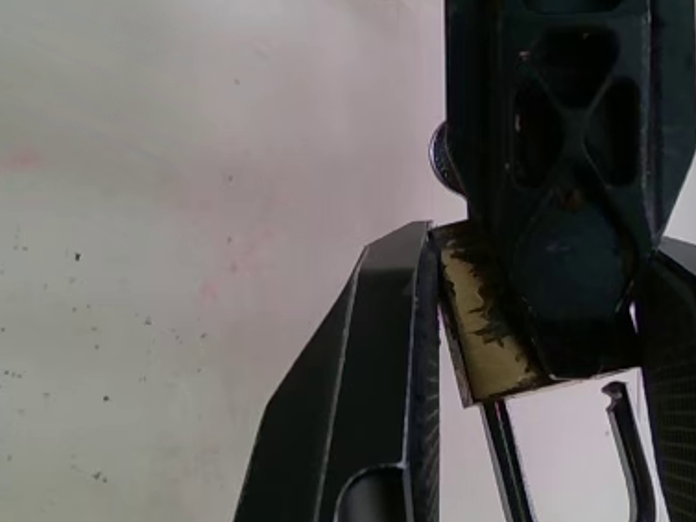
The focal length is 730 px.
Question: Distance from camera to the point at (19, 231): does it exceed 10 centimetres?
1) No
2) Yes
Answer: 2

Question: Can you estimate how far the point at (213, 34) is from the point at (220, 120)? Round it.
Answer: 2 centimetres

Question: Is the point at (213, 34) in excess of 22 centimetres from the lens?
1) Yes
2) No
Answer: 2

Question: Depth order question: does the point at (294, 0) come after the point at (475, 141) going away from the camera?
1) No
2) Yes
Answer: 2

Question: Depth estimate for the point at (458, 345), please.
1) 9 centimetres
2) 41 centimetres
3) 19 centimetres
Answer: 1

